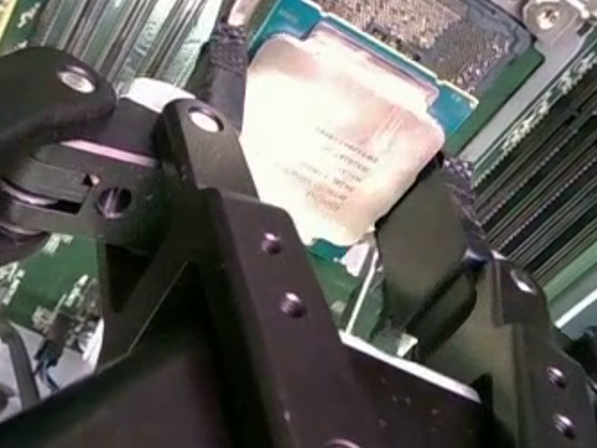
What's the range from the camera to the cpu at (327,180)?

0.152 m

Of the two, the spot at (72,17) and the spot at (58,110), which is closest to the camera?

the spot at (58,110)

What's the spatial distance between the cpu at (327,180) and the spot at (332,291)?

0.076 m

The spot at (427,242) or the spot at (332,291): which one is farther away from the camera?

the spot at (332,291)

